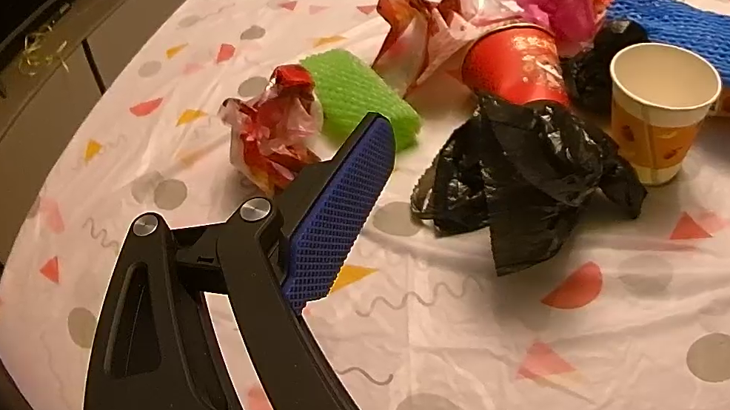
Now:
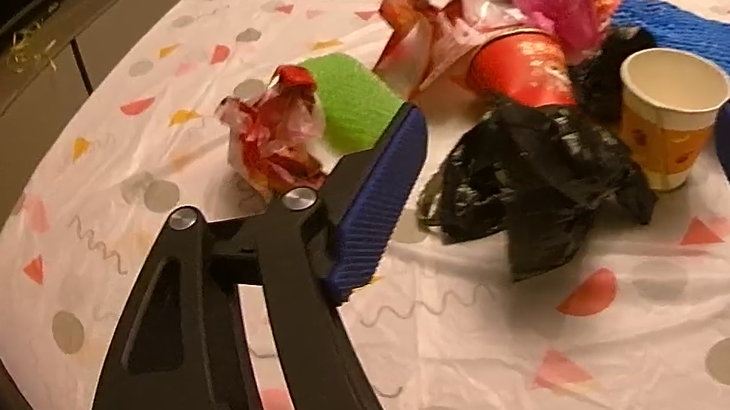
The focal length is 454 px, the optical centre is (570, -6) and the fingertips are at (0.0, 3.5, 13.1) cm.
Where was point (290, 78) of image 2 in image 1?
[288, 79]
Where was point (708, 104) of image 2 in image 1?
[696, 101]
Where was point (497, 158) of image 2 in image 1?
[483, 155]
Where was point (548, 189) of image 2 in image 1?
[530, 187]
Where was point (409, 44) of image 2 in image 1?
[407, 40]
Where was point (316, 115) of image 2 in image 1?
[314, 113]
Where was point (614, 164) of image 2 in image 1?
[594, 164]
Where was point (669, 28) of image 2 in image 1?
[664, 20]
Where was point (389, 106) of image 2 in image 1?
[383, 104]
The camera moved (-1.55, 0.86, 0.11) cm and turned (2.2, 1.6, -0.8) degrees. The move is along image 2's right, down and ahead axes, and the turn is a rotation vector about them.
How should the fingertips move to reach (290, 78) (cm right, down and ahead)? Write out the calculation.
Same point in image 1: (288, 79)
Lens distortion: too large to triangulate
Depth by eye ≈ 23.5 cm
Right of the camera ≈ -17.1 cm
Down from the camera ≈ 5.2 cm
Offset = (right, down, depth) − fingertips = (-17.1, 5.2, 23.5) − (0.0, 3.5, 13.1) = (-17.1, 1.7, 10.4) cm
Would closing now pinch that exact spot? no
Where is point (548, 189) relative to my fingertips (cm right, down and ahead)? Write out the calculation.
Same point in image 1: (530, 187)
Lens distortion: too large to triangulate
Depth by eye ≈ 19.5 cm
Right of the camera ≈ -1.0 cm
Down from the camera ≈ 9.0 cm
Offset = (right, down, depth) − fingertips = (-1.0, 9.0, 19.5) − (0.0, 3.5, 13.1) = (-1.0, 5.5, 6.4) cm
Would closing now pinch that exact spot? no
